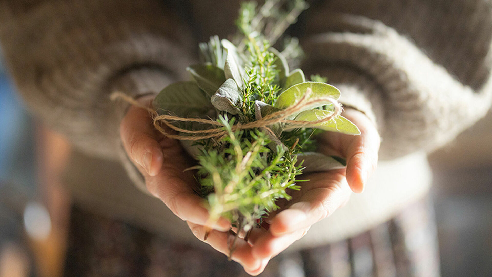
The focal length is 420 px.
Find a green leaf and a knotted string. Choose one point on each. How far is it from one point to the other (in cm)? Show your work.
Green leaf: pixel (328, 125), depth ≈ 34.5 cm
Knotted string: pixel (236, 127), depth ≈ 33.9 cm
Offset in the image plane ≈ 7.5 cm
Depth offset = 34.5 - 33.9 = 0.6 cm
Distance = √(offset in the image plane² + depth offset²) = √(7.5² + 0.6²) = 7.5 cm
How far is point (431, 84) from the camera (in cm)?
50.5
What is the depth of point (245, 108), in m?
0.35
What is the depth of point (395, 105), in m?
0.52
